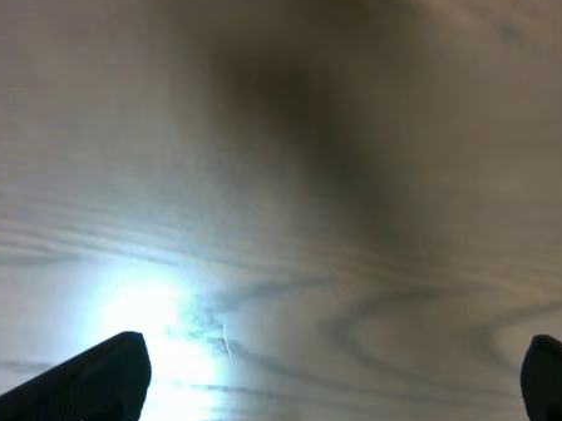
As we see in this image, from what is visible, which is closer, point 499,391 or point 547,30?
point 547,30

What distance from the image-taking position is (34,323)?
24.6 cm

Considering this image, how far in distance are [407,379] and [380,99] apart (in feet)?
0.645

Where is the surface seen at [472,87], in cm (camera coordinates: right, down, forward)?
(13.1, -8.5, 26.5)

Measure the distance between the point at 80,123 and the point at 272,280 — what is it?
141 mm

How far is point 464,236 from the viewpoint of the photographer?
0.277m

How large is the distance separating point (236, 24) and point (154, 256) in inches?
5.67

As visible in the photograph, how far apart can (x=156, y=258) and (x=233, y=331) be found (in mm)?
66

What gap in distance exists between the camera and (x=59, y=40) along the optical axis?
0.231 meters

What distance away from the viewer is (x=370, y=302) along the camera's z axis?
10.74 inches

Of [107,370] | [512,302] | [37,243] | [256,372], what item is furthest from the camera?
[512,302]

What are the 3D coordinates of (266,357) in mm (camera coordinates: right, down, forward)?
(-9, 96, 267)

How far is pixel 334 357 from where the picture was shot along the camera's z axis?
27.3 centimetres

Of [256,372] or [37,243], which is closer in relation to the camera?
[37,243]

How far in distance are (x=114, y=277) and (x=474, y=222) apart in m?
0.237

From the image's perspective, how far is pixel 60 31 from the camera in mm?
231

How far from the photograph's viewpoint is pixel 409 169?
0.873ft

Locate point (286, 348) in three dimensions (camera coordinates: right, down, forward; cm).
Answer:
(0.4, 9.1, 26.8)

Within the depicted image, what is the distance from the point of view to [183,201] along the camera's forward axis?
249 millimetres

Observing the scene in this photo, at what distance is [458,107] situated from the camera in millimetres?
266

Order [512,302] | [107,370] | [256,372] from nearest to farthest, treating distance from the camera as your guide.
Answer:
[107,370], [256,372], [512,302]

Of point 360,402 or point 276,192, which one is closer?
point 276,192

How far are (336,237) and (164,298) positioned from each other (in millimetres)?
112
